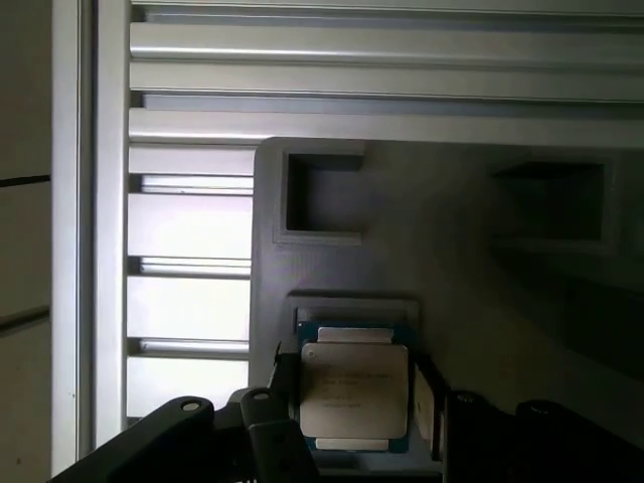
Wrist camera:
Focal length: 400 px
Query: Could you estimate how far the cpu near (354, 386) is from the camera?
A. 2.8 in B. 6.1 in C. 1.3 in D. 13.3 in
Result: B
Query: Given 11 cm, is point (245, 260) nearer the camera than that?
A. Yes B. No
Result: B
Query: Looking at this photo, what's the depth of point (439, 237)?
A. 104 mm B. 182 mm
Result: B
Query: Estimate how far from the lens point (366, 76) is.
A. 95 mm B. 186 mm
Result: B
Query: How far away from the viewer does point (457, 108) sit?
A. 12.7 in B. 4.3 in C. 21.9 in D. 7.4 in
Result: D
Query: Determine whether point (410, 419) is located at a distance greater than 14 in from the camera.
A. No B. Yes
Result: A
